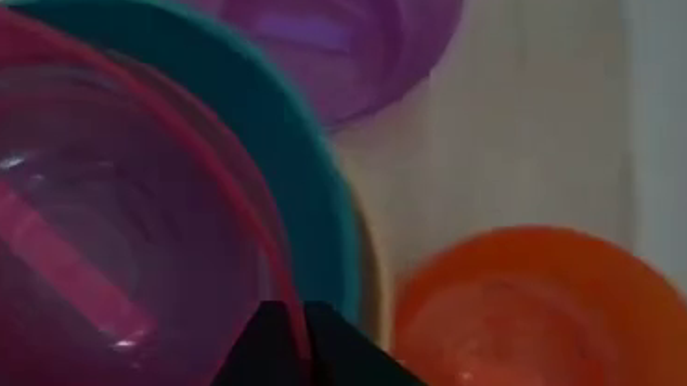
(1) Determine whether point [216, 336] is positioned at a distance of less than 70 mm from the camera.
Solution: No.
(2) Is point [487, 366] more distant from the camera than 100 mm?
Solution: Yes.
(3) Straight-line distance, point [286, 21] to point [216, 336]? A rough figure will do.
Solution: 175 mm.
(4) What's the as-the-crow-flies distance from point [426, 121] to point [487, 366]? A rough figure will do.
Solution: 102 mm.
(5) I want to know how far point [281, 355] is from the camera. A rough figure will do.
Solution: 80 mm.
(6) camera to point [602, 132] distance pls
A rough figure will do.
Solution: 265 mm.
